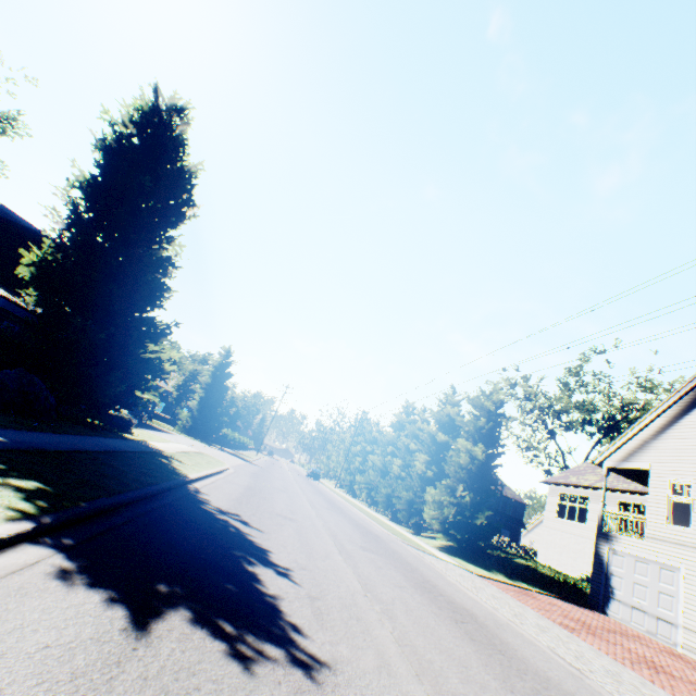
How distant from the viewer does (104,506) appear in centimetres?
499

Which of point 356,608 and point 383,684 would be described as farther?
point 356,608

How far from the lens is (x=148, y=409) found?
28.4 metres

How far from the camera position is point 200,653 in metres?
2.82

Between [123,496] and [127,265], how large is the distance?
11863mm

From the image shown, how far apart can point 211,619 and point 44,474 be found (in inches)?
149

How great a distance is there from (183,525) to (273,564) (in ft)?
5.47

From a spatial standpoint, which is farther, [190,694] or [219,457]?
[219,457]

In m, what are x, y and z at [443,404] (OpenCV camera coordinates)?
(7.97, 4.69, 29.14)

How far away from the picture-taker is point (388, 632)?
15.8ft

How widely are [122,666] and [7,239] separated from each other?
22.3 meters

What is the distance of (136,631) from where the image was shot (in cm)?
278

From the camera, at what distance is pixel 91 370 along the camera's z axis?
12.6 metres

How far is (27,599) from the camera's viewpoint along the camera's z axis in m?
2.64

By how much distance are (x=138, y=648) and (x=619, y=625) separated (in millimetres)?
19318

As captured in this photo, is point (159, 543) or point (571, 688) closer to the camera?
point (159, 543)

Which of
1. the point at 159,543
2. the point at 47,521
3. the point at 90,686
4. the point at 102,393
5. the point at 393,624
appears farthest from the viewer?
the point at 102,393

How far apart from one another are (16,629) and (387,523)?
2399 cm

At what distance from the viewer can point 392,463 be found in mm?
32656

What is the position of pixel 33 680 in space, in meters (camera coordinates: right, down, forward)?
(-1.81, 1.91, 2.01)

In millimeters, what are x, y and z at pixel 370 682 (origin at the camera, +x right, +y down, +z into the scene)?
(217, 3262, 3395)

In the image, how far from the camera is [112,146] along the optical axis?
580 inches

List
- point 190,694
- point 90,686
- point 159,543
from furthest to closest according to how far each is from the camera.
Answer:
point 159,543 → point 190,694 → point 90,686
